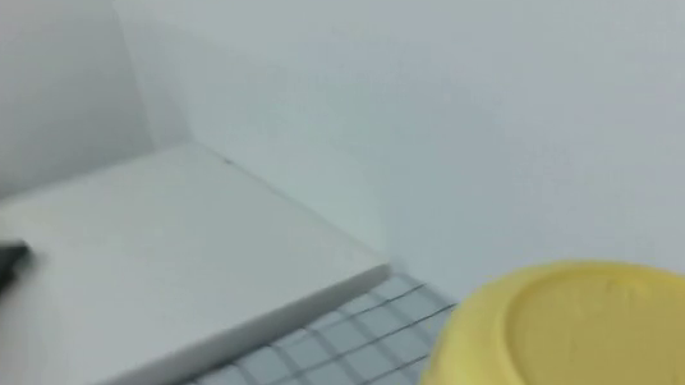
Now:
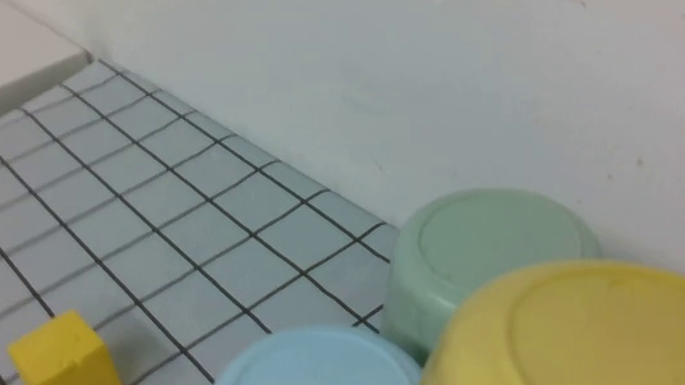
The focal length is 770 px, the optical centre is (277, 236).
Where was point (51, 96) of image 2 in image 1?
[365, 302]
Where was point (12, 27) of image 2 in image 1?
[318, 236]
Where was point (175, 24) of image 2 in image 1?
[484, 259]
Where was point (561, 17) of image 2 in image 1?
out of view
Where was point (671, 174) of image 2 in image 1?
out of view
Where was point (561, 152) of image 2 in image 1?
out of view
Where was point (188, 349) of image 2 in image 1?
out of view
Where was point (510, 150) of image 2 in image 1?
out of view
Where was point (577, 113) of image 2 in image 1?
out of view
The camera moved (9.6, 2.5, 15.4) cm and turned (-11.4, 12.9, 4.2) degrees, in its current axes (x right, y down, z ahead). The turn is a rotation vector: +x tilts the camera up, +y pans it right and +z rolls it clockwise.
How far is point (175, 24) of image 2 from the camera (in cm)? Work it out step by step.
Match in image 1: (484, 259)
Lens distortion: small
Corrected for the turn = (484, 259) rotated by (11.4, -12.9, -4.2) degrees = (303, 97)
Disparity in x = 303 - 175 = 128 px
Pixels from centre = 303 - 277 = 26 px
Depth = (focal length × move right - pixels from centre × move ahead) / disparity = (770 × 9.6 - 26 × 15.4) / 128 = (7392 - 400.4) / 128 = 6991.6 / 128 = 54.6 cm
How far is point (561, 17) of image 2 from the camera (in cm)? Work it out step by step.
Match in image 1: out of view, so can't triangulate
Depth by eye ≈ 30.5 cm
